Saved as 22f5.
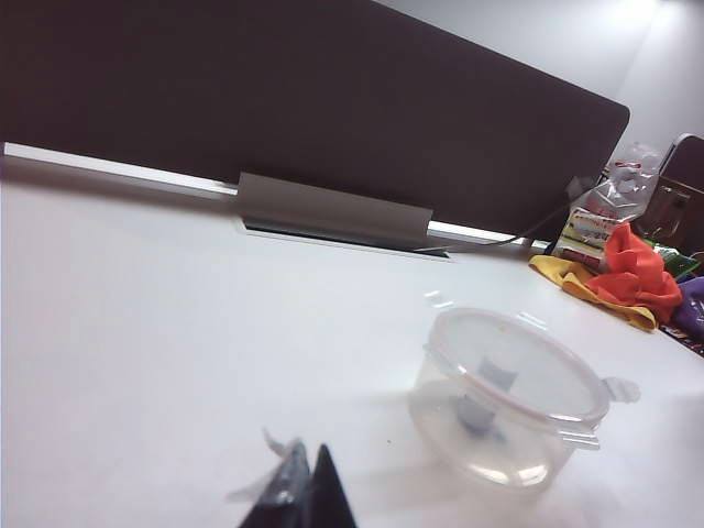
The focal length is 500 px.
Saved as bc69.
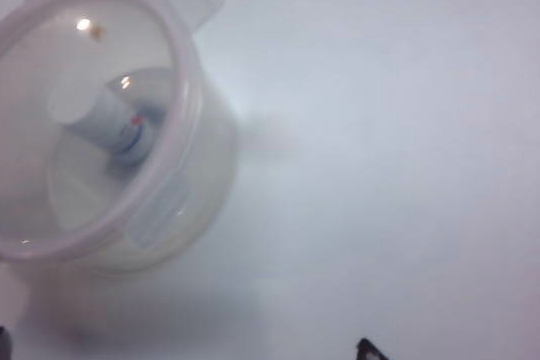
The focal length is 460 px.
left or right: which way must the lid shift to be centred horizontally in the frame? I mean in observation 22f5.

left

